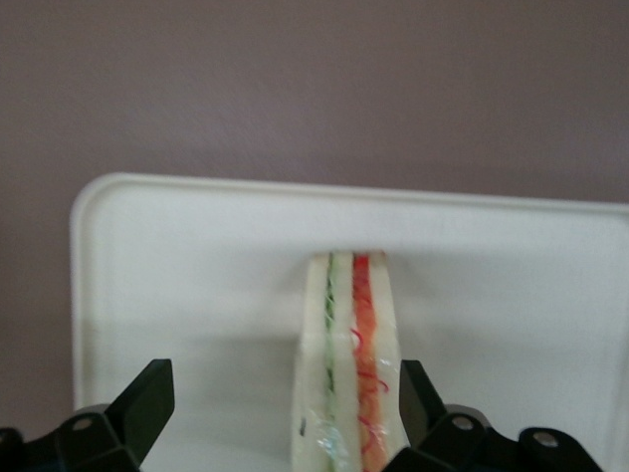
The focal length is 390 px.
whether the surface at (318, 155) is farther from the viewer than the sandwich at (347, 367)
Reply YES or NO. YES
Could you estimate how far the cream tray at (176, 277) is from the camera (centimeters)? 25.1 centimetres
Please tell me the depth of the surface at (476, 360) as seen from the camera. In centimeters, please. 25.3 centimetres
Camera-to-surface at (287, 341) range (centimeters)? 25.4 centimetres
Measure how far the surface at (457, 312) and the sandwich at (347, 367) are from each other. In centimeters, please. 11.2 centimetres
